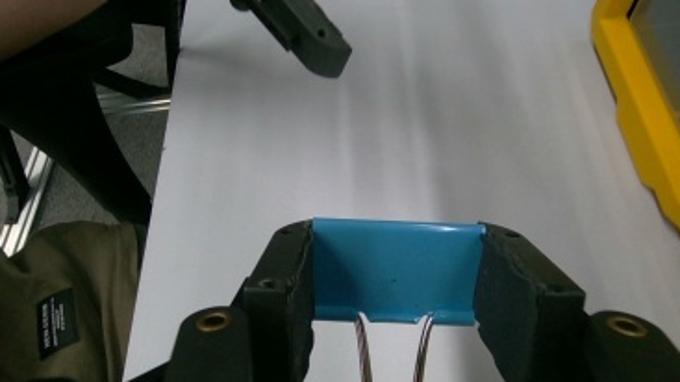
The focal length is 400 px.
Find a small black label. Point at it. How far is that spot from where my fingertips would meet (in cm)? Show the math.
Where the fingertips would meet: pixel (387, 253), depth ≈ 11.2 cm
Small black label: pixel (56, 318), depth ≈ 30.1 cm
Ahead = object depth - fingertip depth = 30.1 - 11.2 = 18.9 cm
Right of the fingertips ≈ -23.4 cm
Down from the fingertips ≈ 6.3 cm
Distance = sqrt(ahead^2 + right^2 + down^2) = sqrt(18.9^2 + (-23.4)^2 + 6.3^2) = 30.7 cm
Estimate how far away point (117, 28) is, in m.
0.31
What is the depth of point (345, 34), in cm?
31.9
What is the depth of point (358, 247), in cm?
9.3
